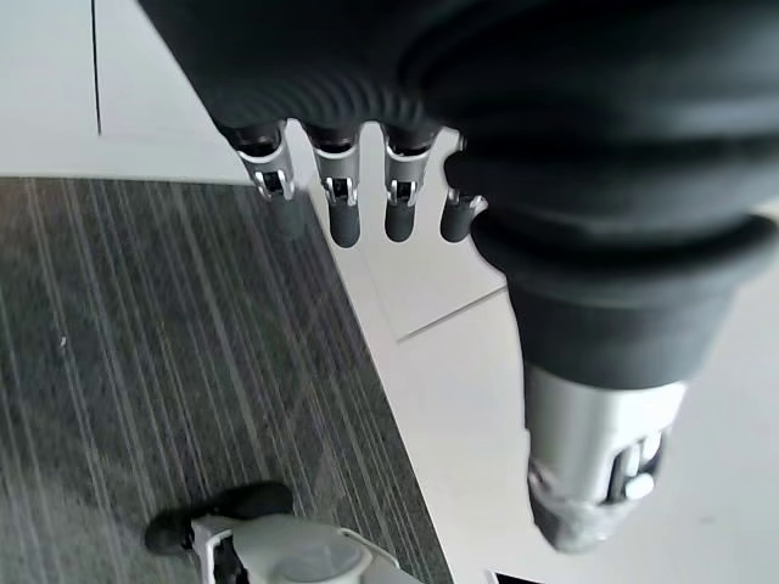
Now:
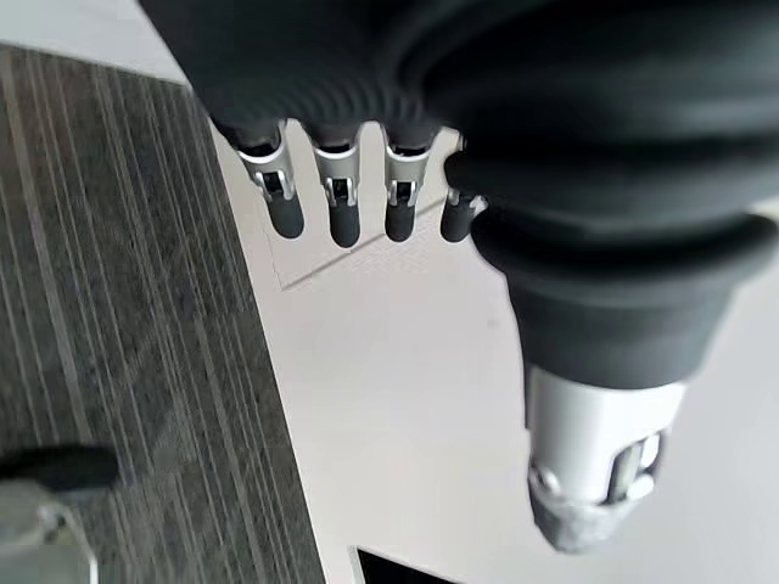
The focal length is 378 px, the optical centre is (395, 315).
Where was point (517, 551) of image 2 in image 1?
[661, 564]
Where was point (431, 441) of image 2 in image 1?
hidden
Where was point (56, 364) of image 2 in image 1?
[242, 424]
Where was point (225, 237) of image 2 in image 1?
[342, 303]
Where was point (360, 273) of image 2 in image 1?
[472, 324]
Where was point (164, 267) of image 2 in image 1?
[303, 334]
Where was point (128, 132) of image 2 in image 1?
[265, 231]
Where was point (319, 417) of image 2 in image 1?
[442, 452]
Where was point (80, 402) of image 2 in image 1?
[260, 452]
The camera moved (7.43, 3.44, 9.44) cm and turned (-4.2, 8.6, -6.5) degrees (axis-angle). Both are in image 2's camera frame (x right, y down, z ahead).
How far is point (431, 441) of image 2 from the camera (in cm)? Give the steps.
In image 1: hidden, so can't triangulate
Estimated depth ~ 44.1 cm
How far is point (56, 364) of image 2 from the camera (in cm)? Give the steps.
In image 1: (242, 424)
Lens distortion: small
Corrected for the turn = (242, 424) rotated by (4.2, -8.6, 6.5) degrees = (164, 380)
Shift in x = 164 - 56 = 108 px
Pixels from centre = 164 - 395 = -231 px
Depth = (focal length * move right - pixels from centre * move ahead) / shift = (378 * 7.43 - (-231) * 9.44) / 108 = (2808.54 - (-2180.64)) / 108 = 4989.18 / 108 = 46.2 cm
